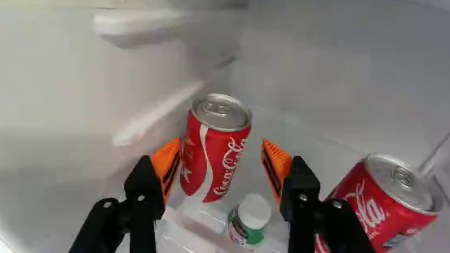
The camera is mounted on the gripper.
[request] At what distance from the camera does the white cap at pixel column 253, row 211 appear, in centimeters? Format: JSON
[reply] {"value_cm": 24.1}
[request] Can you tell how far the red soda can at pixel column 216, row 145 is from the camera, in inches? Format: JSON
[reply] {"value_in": 6.1}
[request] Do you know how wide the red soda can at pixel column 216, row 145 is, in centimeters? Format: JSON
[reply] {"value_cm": 5.2}
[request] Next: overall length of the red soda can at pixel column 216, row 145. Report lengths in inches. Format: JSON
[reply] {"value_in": 4.2}
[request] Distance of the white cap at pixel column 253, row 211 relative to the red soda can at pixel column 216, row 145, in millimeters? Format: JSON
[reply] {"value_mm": 137}
